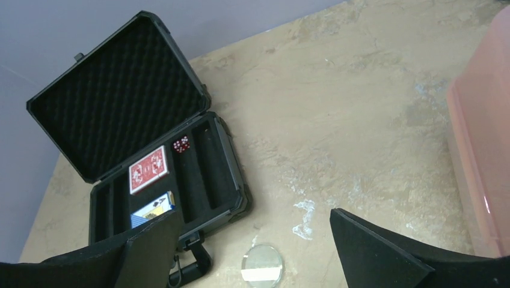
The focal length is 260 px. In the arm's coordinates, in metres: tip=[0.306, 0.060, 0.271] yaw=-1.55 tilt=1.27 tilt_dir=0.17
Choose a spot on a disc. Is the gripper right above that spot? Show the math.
Disc: pixel (262, 266)
Going straight down, the gripper lands at: (341, 255)
Error right in the picture ≈ -0.118 m
Error up in the picture ≈ -0.008 m
Picture right, in the arm's axes = (cos(yaw), sin(yaw)) = (cos(-1.55), sin(-1.55)) = (0.021, -1.000)
Picture up, in the arm's axes = (-sin(yaw), cos(yaw)) = (1.000, 0.021)
Move = error right · picture right + error up · picture up = -0.118 · (0.021, -1.000) + (-0.008) · (1.000, 0.021) = (-0.010, 0.118) m
Goal = tip + move = (0.306, 0.060) + (-0.010, 0.118) = (0.296, 0.178) m
Length of the move = √((-0.010)² + 0.118²) = 0.118 m
Lined up (within 0.02 m)? 0.118 ≥ 0.02, so no
